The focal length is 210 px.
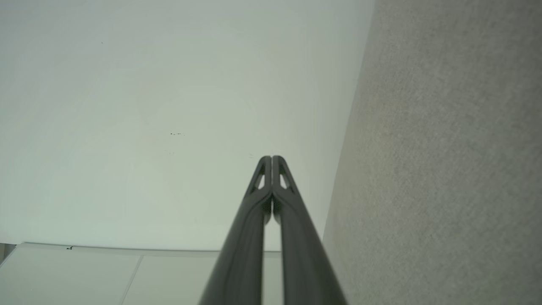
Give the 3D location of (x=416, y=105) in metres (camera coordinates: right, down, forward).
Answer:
(0.136, -0.042, 0.189)

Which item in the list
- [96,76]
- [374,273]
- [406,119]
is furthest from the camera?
[96,76]

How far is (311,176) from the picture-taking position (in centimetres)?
66.1

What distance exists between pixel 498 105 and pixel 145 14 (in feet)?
2.087

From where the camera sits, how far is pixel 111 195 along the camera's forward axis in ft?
2.305

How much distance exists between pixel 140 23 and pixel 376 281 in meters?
0.692

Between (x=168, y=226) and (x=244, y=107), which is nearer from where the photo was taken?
(x=244, y=107)

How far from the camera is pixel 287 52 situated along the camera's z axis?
516 millimetres

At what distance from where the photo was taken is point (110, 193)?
69.7cm

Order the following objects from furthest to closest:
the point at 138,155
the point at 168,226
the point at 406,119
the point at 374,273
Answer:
the point at 168,226
the point at 138,155
the point at 374,273
the point at 406,119

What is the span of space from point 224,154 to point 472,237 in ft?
1.893

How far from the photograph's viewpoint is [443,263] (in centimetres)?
16.0

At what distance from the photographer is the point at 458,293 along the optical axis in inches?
5.78

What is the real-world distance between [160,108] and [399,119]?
573 millimetres

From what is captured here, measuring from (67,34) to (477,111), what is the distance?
0.780 m

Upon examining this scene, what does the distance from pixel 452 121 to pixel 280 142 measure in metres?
0.478

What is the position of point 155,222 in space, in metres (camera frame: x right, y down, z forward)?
(-0.429, 0.269, 0.762)

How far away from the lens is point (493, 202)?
0.123 meters

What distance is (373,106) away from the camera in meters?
0.271

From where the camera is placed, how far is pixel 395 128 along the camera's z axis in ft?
0.721

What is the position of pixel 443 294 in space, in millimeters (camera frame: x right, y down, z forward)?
(141, 118, 159)

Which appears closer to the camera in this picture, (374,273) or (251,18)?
(374,273)

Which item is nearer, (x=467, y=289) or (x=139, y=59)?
(x=467, y=289)
